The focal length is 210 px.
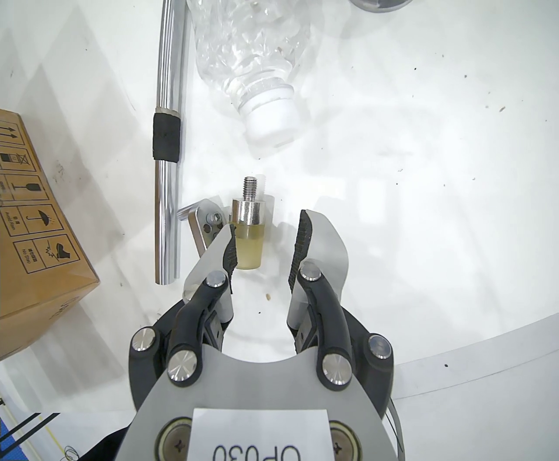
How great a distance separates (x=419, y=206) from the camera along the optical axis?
12.4 cm

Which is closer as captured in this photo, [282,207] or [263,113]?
[263,113]

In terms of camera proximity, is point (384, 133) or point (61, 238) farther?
point (61, 238)

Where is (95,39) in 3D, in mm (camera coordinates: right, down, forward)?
(-158, -171, 174)

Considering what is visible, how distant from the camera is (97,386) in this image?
0.27m

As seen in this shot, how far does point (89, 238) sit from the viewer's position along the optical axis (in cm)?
22.2

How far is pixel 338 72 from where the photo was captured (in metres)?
0.12

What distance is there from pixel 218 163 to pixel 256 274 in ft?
0.29

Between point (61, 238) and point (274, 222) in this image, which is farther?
point (61, 238)

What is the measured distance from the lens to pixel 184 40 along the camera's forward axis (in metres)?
0.14

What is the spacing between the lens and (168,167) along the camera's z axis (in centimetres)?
15.9

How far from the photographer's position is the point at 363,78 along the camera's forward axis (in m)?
0.12

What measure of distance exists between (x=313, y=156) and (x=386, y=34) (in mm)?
84

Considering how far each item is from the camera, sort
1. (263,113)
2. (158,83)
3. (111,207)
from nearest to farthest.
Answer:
(263,113) < (158,83) < (111,207)

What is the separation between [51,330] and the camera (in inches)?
11.08

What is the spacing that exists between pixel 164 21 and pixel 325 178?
15.6cm

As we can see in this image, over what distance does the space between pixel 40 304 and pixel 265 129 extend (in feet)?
0.79

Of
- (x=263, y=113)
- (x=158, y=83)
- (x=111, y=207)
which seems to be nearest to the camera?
(x=263, y=113)

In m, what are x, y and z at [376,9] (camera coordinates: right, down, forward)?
(0.065, -0.127, 0.110)

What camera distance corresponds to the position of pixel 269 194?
0.494 ft

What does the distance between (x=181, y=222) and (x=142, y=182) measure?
0.05 m

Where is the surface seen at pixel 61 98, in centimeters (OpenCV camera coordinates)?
(-21.1, -13.0, 19.8)

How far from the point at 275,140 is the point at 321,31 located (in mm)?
79
